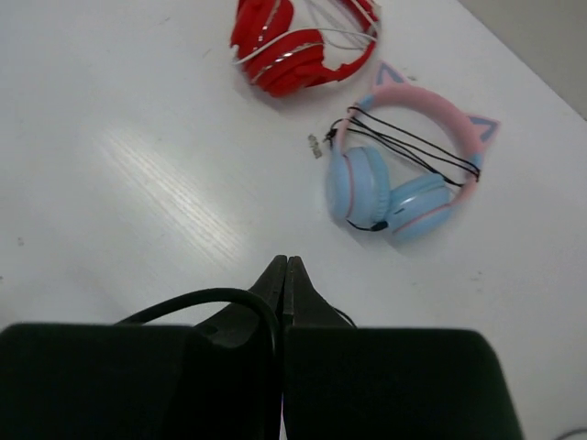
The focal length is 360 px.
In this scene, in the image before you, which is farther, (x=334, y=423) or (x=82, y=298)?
(x=82, y=298)

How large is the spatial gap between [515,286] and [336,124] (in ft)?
1.005

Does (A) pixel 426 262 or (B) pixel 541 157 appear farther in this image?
(B) pixel 541 157

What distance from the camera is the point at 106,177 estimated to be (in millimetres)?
396

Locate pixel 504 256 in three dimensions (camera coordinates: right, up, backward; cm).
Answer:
(26.0, -5.0, -45.7)

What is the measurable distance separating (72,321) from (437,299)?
0.406 m

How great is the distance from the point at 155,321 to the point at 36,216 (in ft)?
0.552

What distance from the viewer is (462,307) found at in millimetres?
437

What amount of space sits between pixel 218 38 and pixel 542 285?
1.695ft

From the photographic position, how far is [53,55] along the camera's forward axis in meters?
0.407

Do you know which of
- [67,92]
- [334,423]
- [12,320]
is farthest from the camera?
[67,92]

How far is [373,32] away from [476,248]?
302 mm

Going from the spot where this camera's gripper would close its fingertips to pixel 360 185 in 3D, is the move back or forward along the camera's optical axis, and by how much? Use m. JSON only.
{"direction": "forward", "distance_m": 0.213}

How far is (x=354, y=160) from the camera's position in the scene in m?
0.371

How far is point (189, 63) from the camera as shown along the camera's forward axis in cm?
43.2

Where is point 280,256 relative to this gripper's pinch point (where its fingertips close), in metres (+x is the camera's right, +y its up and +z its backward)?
(-0.004, 0.002, -0.009)

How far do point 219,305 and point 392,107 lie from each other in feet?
1.056

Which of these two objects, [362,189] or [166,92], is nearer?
[362,189]

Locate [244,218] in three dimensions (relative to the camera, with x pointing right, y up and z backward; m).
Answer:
(-0.065, -0.001, -0.413)

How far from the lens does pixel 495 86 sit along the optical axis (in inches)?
19.49

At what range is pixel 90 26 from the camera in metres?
0.419

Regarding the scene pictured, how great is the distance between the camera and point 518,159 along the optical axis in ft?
1.582

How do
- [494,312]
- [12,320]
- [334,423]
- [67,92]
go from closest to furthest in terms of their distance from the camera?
1. [334,423]
2. [12,320]
3. [67,92]
4. [494,312]

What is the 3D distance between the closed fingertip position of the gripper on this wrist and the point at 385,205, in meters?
0.238

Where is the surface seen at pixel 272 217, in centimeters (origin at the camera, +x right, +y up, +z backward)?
(-3.3, 0.0, -41.8)

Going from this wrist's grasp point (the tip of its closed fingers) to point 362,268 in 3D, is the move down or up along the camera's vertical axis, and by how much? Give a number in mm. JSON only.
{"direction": "down", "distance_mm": 41}

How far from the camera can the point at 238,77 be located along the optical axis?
0.439 meters
